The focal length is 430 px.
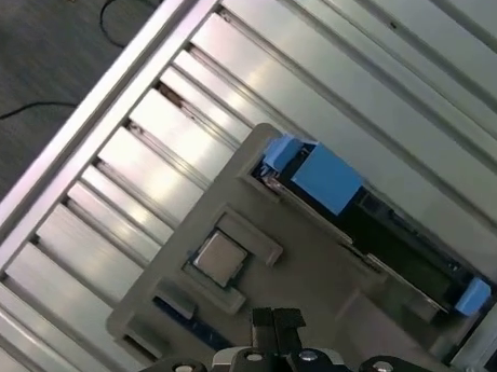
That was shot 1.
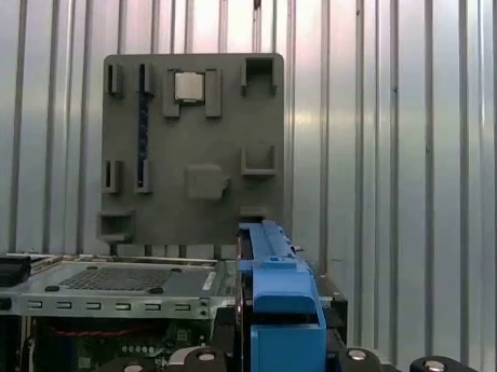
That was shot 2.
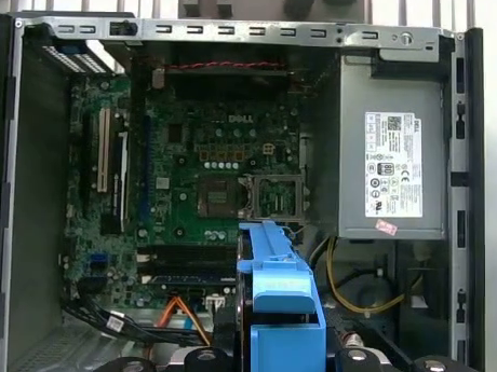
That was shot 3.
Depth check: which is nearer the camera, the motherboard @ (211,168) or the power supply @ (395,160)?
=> the power supply
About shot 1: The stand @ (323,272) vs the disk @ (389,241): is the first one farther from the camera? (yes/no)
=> yes
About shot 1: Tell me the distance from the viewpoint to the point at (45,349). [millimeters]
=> 348 mm
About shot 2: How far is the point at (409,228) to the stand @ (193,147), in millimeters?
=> 261 mm
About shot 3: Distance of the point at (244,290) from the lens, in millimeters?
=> 137 mm
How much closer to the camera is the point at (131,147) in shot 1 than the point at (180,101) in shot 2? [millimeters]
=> 133 mm
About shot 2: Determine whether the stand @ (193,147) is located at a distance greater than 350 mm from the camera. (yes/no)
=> yes
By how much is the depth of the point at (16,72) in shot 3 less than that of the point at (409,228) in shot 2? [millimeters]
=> 193 mm
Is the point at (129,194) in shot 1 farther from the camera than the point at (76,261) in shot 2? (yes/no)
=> no
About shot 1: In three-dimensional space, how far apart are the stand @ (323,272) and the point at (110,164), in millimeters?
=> 190 mm
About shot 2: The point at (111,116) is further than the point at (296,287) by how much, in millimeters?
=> 356 mm
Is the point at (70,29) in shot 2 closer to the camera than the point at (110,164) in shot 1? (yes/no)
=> no
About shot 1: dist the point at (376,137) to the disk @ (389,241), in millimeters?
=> 174 mm
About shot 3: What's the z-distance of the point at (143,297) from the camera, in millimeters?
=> 446 mm
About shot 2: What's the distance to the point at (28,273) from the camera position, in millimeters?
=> 361 mm
